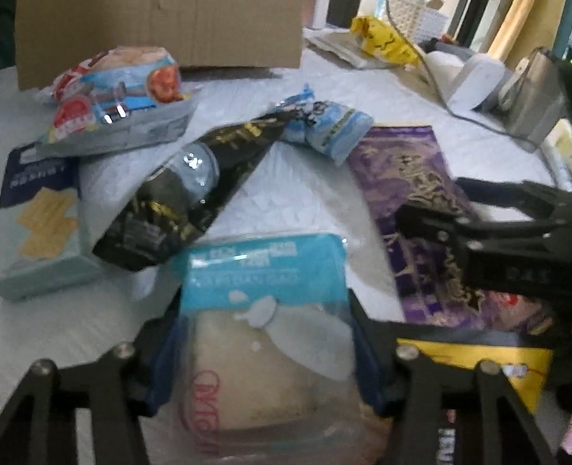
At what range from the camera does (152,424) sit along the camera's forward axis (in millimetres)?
88

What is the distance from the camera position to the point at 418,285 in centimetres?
15.5

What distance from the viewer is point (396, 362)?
75 millimetres

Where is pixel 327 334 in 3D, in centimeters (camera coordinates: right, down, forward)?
(1.4, 3.3, 9.1)

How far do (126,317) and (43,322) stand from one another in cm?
4.3

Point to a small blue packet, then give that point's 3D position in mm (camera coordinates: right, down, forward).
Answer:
(327, 126), at (29, -71, 188)

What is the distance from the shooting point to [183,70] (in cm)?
25.0

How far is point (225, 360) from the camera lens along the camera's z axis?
85 millimetres

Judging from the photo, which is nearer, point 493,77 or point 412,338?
point 412,338

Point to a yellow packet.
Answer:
(477,357)

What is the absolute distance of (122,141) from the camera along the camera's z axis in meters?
0.144

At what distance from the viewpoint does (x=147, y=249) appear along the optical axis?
0.357 feet

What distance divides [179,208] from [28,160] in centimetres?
12.1

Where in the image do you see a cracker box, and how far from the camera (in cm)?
[41, 218], 10.9 cm

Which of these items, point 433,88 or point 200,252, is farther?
point 433,88

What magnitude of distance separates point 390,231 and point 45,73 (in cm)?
28.6

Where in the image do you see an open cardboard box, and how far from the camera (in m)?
(159,6), 0.167 m

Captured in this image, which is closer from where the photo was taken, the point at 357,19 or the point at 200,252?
the point at 200,252

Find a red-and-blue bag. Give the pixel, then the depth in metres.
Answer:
[116,98], 0.129 metres

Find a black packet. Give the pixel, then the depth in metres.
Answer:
[179,198], 0.116 metres

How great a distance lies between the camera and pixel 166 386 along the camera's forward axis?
0.244 feet

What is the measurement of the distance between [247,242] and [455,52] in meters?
0.522

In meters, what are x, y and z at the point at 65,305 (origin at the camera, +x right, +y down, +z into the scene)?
(-0.100, 0.035, 0.105)
